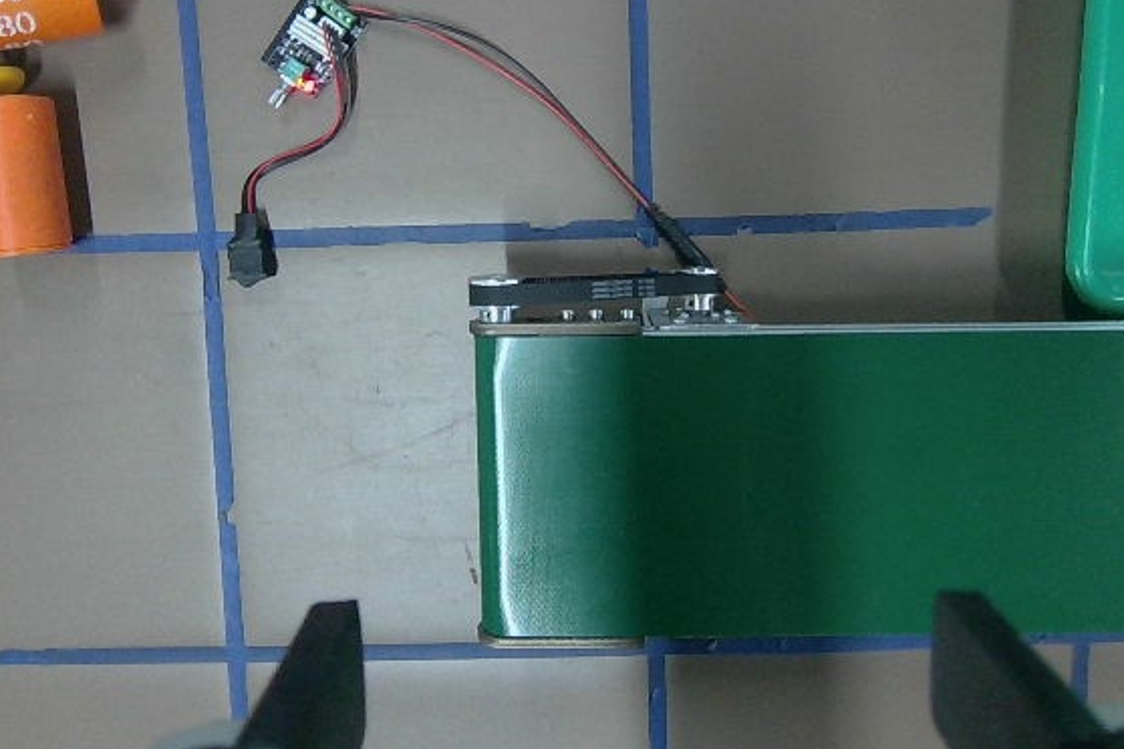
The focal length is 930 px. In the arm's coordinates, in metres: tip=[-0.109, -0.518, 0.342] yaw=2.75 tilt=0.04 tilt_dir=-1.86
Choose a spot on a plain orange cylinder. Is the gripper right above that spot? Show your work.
Plain orange cylinder: at (13, 172)
Going straight down, the gripper lands at: (601, 359)
Offset right in the picture ≈ -0.297 m
Offset up in the picture ≈ 0.095 m
Picture right, in the arm's axes = (cos(yaw), sin(yaw)) = (cos(2.75), sin(2.75)) = (-0.924, 0.382)
Picture up, in the arm's axes = (-sin(yaw), cos(yaw)) = (-0.382, -0.924)
Move = offset right × picture right + offset up × picture up = -0.297 × (-0.924, 0.382) + 0.095 × (-0.382, -0.924) = (0.238, -0.201) m
Goal = tip + move = (-0.109, -0.518) + (0.238, -0.201) = (0.129, -0.719) m
Distance to move = √(0.238² + (-0.201)²) = 0.312 m
Lined up (within 0.02 m)? 0.312 ≥ 0.02, so no
